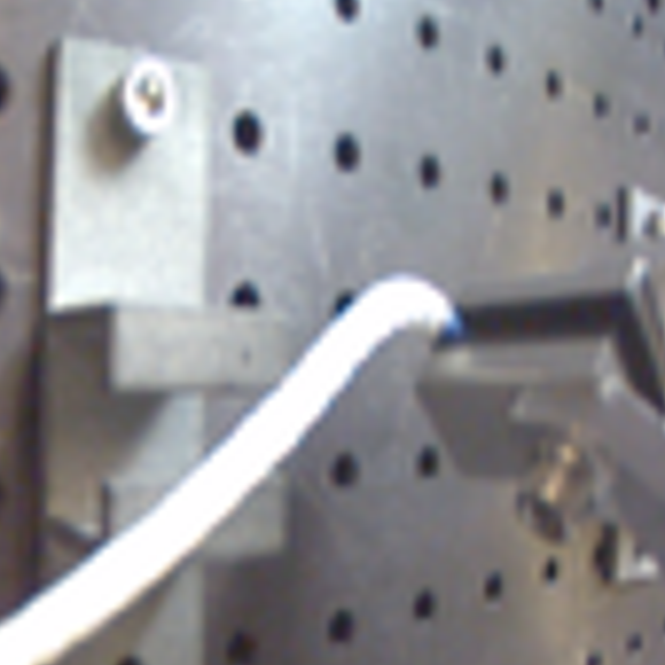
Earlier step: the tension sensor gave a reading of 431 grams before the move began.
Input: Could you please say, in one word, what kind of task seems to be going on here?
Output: Cabling
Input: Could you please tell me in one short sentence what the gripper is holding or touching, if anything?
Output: No gripper can be clearly made out, but a white, curved, tube-like piece meets a dark slot in a grey part on the right.
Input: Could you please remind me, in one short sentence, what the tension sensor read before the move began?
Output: The tension sensor read 431 grams.
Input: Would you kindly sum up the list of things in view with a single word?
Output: Hardware
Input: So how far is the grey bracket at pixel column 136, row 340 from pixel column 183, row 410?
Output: 0.033 meters
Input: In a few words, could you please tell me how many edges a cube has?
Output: It has twelve edges
